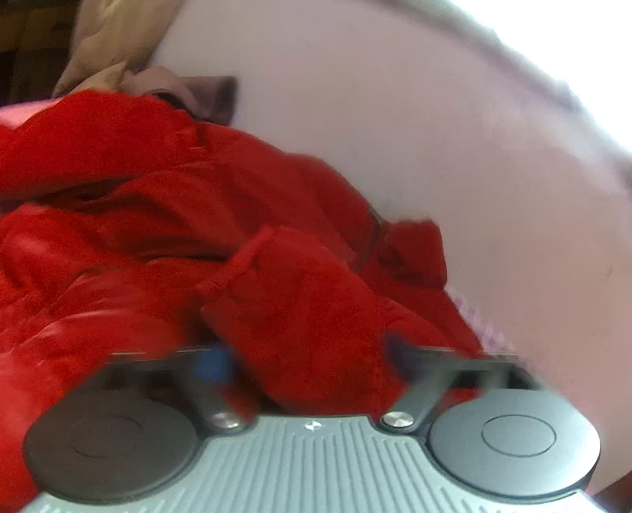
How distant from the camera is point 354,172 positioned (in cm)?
39.0

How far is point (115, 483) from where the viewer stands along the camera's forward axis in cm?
3.1

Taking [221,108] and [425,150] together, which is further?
[221,108]

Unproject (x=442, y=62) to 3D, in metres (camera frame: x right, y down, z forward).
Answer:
(0.164, -0.256, 0.286)

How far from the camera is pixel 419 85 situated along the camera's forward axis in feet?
1.023

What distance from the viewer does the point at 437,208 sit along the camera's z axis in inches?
13.93

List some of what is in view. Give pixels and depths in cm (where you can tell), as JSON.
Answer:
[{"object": "red puffer jacket", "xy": [166, 221], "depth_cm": 14.6}, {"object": "pale wall", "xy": [395, 130], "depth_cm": 34.7}, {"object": "bunched red cuff", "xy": [312, 328]}]

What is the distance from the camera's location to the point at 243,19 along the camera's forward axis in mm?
377

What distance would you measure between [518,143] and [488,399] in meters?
0.352

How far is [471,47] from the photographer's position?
0.855 feet

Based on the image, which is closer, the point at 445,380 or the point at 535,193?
the point at 445,380

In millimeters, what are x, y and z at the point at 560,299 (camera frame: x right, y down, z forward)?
(337, 48, 299)

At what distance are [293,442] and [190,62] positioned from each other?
63.6 cm

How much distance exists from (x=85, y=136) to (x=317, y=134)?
311mm

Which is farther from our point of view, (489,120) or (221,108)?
(221,108)

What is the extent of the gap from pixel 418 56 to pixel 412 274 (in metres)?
0.284

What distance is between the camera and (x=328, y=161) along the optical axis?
1.318 ft

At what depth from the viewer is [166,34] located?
456mm
